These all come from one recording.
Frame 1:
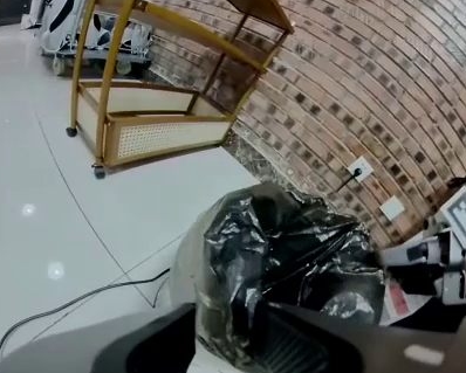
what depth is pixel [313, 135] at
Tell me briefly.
The depth of pixel [313, 135] is 0.796 m.
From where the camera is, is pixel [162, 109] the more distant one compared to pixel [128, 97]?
Yep
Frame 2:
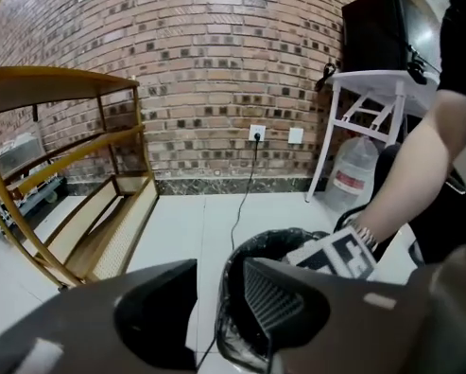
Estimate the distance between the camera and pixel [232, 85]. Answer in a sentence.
Relative to the camera, pixel [232, 85] sits at a depth of 0.635 m.
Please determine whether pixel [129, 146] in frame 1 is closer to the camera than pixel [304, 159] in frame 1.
Yep
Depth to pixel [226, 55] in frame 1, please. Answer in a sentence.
From where the picture was taken, pixel [226, 55] in frame 1 is about 0.871 m away.
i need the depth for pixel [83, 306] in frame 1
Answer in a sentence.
The picture puts pixel [83, 306] in frame 1 at a depth of 0.225 m.
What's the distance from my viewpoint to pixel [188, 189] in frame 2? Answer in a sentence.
From the look of it, pixel [188, 189] in frame 2 is 0.877 m from the camera.
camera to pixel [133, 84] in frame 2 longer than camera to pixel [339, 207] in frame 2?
Nope
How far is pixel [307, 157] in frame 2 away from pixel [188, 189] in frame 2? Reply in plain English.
Straight-line distance, pixel [307, 157] in frame 2 to pixel [188, 189] in frame 2: 0.803 m.
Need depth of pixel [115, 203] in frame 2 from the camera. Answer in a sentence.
Relative to the camera, pixel [115, 203] in frame 2 sits at a depth of 0.707 m.
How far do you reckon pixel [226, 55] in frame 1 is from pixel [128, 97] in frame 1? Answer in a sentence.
The real-world distance between pixel [226, 55] in frame 1 and pixel [128, 97] in frame 1 is approximately 0.561 m.
